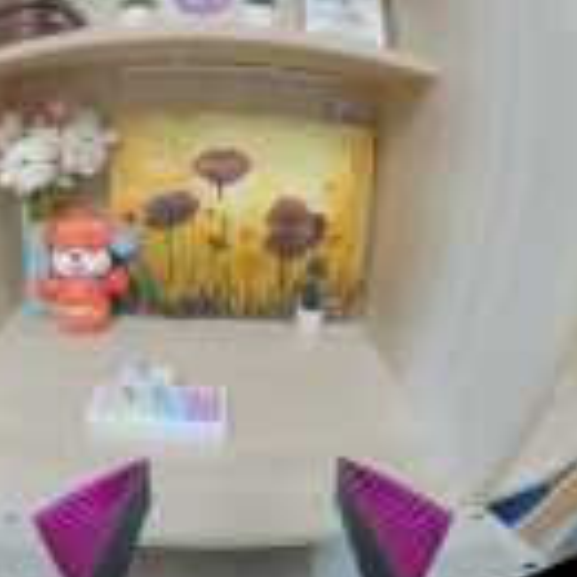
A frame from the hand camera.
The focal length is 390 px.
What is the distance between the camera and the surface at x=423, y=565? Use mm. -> 76 millimeters
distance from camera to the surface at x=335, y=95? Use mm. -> 722 millimeters
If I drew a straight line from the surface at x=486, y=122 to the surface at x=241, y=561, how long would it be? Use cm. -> 123 centimeters
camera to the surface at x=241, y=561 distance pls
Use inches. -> 38 inches
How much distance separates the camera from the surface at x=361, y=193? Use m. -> 0.75 meters
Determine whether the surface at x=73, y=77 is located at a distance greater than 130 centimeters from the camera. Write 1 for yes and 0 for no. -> 0
